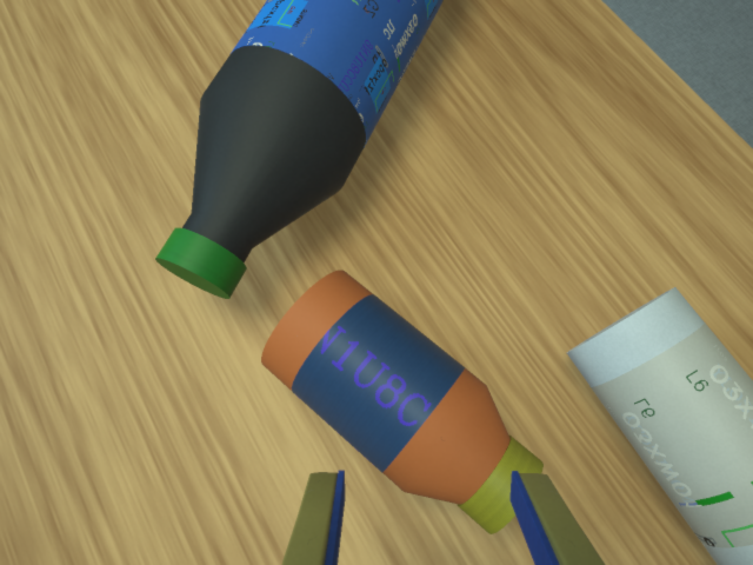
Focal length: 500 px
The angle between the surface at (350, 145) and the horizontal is 76 degrees.
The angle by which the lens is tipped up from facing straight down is 19 degrees.
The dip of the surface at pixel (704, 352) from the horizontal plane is 14 degrees.
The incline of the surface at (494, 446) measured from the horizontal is 36 degrees.
